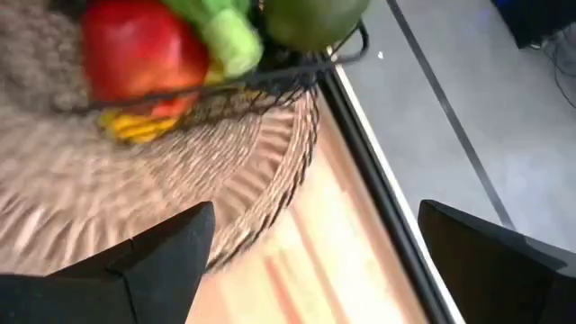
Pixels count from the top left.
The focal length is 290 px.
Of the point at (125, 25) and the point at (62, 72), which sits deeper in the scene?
The point at (62, 72).
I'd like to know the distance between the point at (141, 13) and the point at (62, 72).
About 14.3 cm.
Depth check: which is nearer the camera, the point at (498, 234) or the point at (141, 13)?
The point at (498, 234).
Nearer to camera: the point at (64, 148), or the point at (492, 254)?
The point at (492, 254).
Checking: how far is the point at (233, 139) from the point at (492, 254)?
About 24.4 cm.
